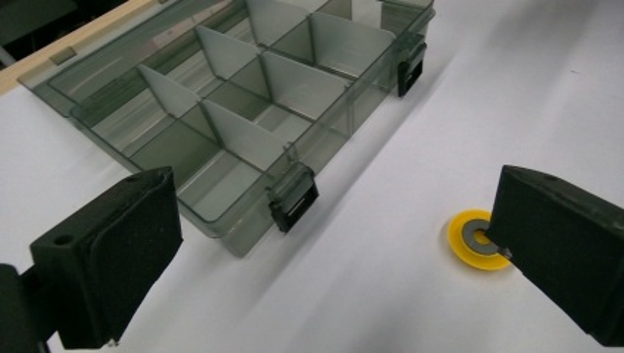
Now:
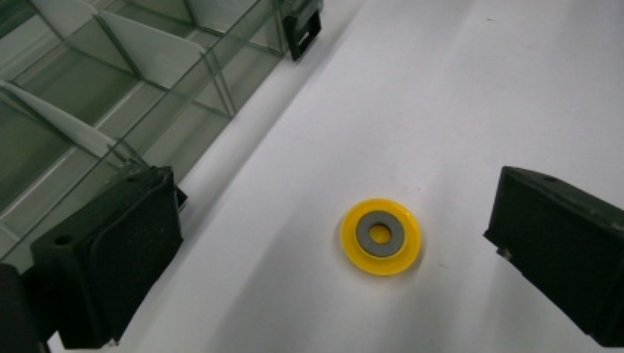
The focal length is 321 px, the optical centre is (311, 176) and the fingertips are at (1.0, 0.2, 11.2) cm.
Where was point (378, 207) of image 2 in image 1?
[481, 217]
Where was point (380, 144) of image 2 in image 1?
[476, 168]
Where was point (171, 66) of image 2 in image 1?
[307, 94]
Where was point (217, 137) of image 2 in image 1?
[337, 152]
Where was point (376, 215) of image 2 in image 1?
[478, 222]
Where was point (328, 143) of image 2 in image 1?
[431, 163]
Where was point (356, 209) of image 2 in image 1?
[461, 216]
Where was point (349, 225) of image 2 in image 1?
[455, 228]
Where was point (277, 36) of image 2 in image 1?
[389, 76]
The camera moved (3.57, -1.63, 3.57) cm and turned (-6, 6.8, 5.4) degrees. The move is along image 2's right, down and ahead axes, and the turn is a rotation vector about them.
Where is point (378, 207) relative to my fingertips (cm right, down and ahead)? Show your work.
Match in image 1: (481, 217)
Lens distortion: small
With the camera's turn undone = (481, 217) rotated by (6, -6.8, -5.4) degrees = (436, 168)
Disparity in x = 436 - 378 = 58 px
Pixels from centre = 436 - 311 = 125 px
Depth = (focal length * move right - pixels from centre * move ahead) / disparity = (321 * 3.57 - 125 * 3.57) / 58 = (1145.97 - 446.25) / 58 = 699.72 / 58 = 12.1 cm
Right of the camera = (x - centre x) * depth / focal length = (378 - 311) * 12.1 / 321 = 2.5 cm
Down from the camera = (y - centre y) * depth / focal length = (207 - 176) * 12.1 / 321 = 1.2 cm
From the fingertips = (right, down, depth) - fingertips = (2.5, 1.2, 12.1) - (1.0, 0.2, 11.2) = (1.5, 1.0, 0.9) cm
Would closing now pinch that exact spot? maybe
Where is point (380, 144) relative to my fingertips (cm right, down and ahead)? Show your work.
Match in image 1: (476, 168)
Lens distortion: small
With the camera's turn undone = (476, 168) rotated by (6, -6.8, -5.4) degrees = (429, 122)
Disparity in x = 429 - 380 = 49 px
Pixels from centre = 429 - 311 = 118 px
Depth = (focal length * move right - pixels from centre * move ahead) / disparity = (321 * 3.57 - 118 * 3.57) / 49 = (1145.97 - 421.26) / 49 = 724.71 / 49 = 14.8 cm
Right of the camera = (x - centre x) * depth / focal length = (380 - 311) * 14.8 / 321 = 3.2 cm
Down from the camera = (y - centre y) * depth / focal length = (144 - 176) * 14.8 / 321 = -1.5 cm
From the fingertips = (right, down, depth) - fingertips = (3.2, -1.5, 14.8) - (1.0, 0.2, 11.2) = (2.2, -1.7, 3.6) cm
Would closing now pinch that exact spot? no
